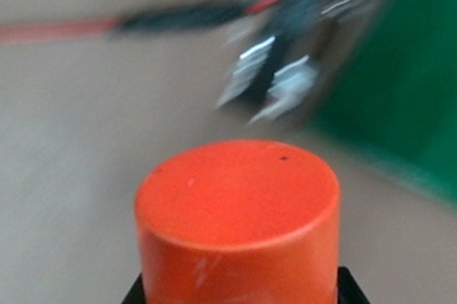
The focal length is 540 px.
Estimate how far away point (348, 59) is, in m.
0.17
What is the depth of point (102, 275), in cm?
27.5
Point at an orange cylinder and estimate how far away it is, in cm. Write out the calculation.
Position in the image: (238, 216)
Opposite edges: (142, 276), (336, 276)
Size in pixels = 336 - 142 = 194 px
Physical size ~ 4.3 cm
Depth = focal length * physical size / size in pixels = 540 * 4.3 / 194 = 12.0 cm
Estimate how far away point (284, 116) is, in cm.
17.8
